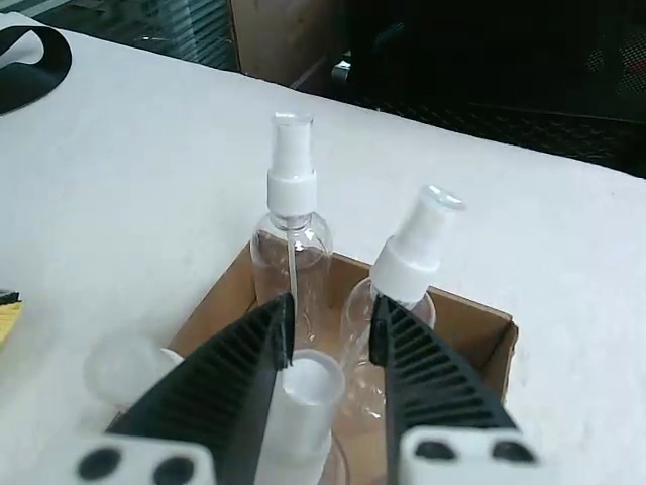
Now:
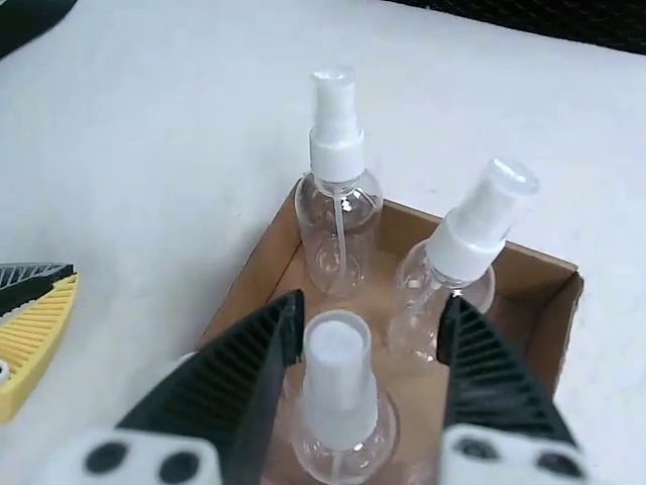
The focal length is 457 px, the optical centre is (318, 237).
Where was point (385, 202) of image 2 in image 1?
[334, 254]
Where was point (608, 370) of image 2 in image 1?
[551, 427]
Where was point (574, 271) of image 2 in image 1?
[509, 320]
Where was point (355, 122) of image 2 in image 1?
[309, 161]
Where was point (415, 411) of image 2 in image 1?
[363, 470]
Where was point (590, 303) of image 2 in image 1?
[530, 363]
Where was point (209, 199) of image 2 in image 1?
[166, 258]
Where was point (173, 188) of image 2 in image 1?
[130, 247]
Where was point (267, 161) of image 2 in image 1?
[227, 226]
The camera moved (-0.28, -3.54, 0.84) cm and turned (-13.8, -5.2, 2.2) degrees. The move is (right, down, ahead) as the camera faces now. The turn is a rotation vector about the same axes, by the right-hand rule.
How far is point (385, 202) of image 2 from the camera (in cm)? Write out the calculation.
Match in image 1: (334, 254)
Lens distortion: small
With the camera's turn undone = (334, 254) rotated by (13.8, 5.2, -2.2) degrees = (375, 141)
Disparity in y = 141 - 202 = -61 px
Pixels from centre = 141 - 237 = -96 px
Depth = (focal length × move down - pixels from centre × move ahead) / disparity = (457 × (-3.54) - (-96) × 0.84) / (-61) = (-1617.78 - (-80.64)) / (-61) = -1537.14 / (-61) = 25.2 cm
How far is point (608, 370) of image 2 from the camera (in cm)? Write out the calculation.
Match in image 1: (551, 427)
Lens distortion: small
With the camera's turn undone = (551, 427) rotated by (13.8, 5.2, -2.2) degrees = (593, 304)
Disparity in y = 304 - 370 = -66 px
Pixels from centre = 304 - 237 = 67 px
Depth = (focal length × move down - pixels from centre × move ahead) / disparity = (457 × (-3.54) - 67 × 0.84) / (-66) = (-1617.78 - 56.28) / (-66) = -1674.06 / (-66) = 25.4 cm
